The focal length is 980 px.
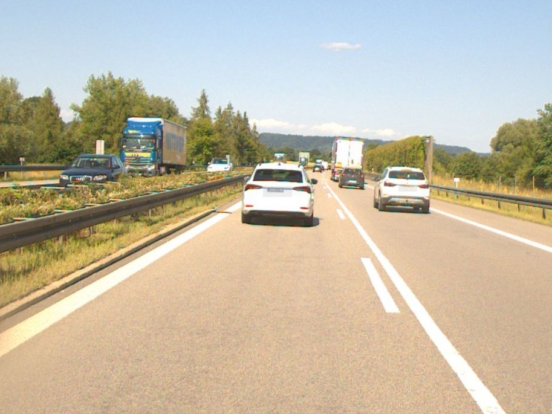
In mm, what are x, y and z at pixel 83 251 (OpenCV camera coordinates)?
(-2681, 592, 13794)

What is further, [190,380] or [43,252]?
[43,252]

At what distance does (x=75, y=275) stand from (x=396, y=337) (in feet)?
16.4

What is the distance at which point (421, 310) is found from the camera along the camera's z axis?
1025cm

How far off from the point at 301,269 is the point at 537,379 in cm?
718

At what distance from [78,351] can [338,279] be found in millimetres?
5580

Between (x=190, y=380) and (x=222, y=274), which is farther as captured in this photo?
(x=222, y=274)

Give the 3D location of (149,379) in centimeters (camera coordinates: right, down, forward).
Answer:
(-87, 114, 688)

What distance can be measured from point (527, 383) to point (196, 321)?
360cm

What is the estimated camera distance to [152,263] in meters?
14.5

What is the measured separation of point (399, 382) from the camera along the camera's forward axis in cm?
689

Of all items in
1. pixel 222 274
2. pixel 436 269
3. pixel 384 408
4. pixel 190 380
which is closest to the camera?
pixel 384 408

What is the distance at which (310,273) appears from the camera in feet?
44.4

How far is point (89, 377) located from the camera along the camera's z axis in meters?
7.01

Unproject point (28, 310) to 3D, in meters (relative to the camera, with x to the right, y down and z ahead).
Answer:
(-2.44, 0.96, 9.79)

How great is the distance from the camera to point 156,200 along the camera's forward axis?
2163 centimetres

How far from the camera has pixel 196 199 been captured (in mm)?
30866

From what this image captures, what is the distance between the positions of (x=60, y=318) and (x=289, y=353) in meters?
2.64

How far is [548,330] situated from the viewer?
9.19m

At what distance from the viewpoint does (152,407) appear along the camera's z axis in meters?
6.11

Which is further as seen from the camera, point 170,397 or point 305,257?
point 305,257

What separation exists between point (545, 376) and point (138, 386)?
2899mm

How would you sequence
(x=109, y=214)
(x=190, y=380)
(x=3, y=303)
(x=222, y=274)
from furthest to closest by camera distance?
(x=109, y=214) → (x=222, y=274) → (x=3, y=303) → (x=190, y=380)
